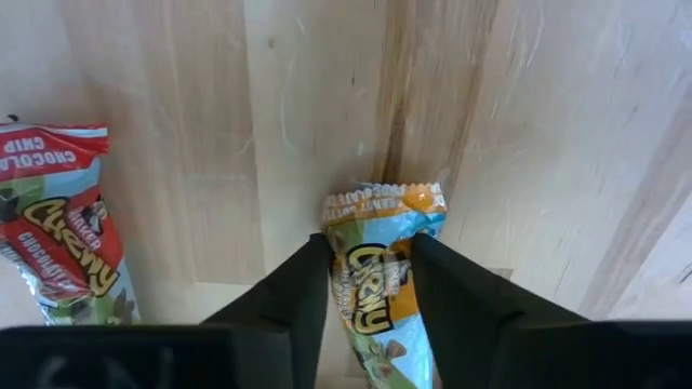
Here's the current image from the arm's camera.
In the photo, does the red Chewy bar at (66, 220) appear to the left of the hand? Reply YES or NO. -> YES
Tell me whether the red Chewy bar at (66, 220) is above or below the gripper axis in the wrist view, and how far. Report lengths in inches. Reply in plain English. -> Move 0.6 inches up.
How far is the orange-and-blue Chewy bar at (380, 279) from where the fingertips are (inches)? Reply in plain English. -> 0.5 inches.
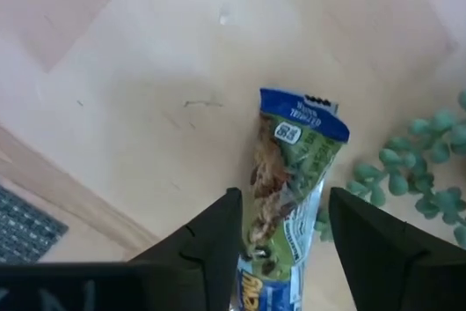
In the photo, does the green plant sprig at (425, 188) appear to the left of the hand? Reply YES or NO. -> NO
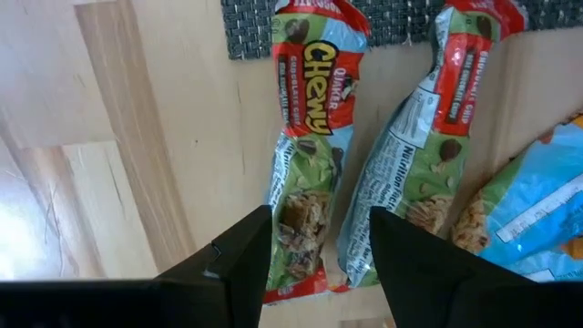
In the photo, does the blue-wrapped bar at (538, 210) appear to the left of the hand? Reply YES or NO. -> NO
